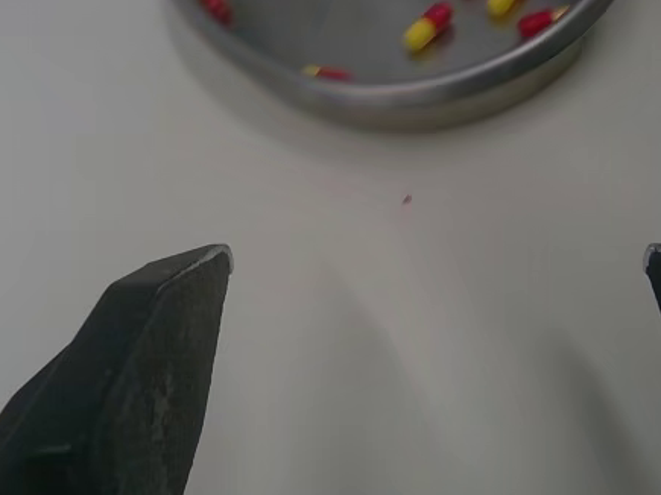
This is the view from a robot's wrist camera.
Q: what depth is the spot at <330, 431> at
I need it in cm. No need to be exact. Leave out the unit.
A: 14
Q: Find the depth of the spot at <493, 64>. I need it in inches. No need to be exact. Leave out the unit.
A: 6
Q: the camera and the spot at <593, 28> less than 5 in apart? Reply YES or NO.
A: NO
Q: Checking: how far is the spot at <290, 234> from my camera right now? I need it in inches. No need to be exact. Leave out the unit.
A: 7
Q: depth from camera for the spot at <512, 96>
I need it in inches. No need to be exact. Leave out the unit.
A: 6
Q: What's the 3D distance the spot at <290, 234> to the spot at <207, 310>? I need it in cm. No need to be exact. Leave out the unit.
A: 7
